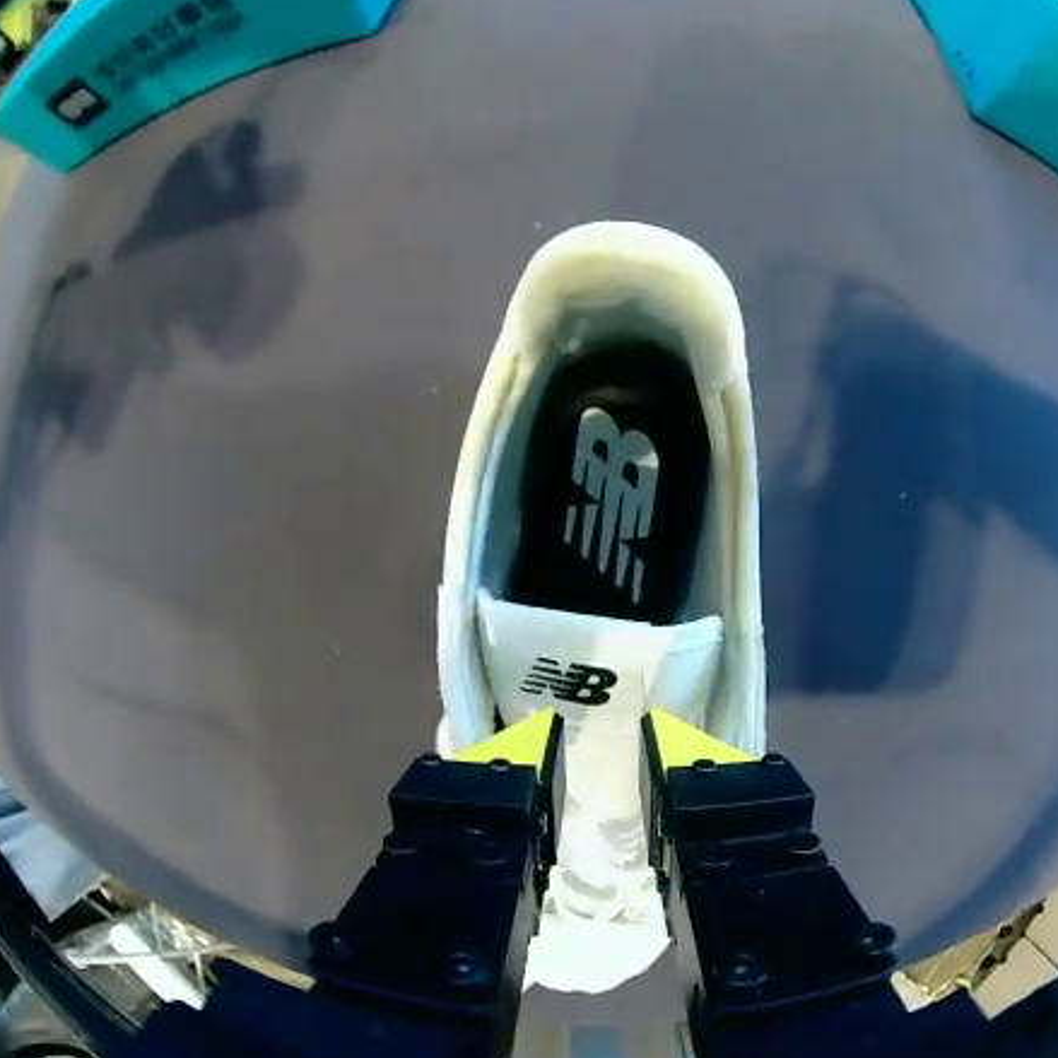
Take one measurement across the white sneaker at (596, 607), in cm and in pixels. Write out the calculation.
True span ≈ 7.1 cm
Edge pixels: (439, 607), (760, 607)
Span in the image = 760 - 439 = 321 px
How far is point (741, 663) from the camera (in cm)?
10.6
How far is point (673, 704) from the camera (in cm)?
10.5
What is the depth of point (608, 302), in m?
0.089
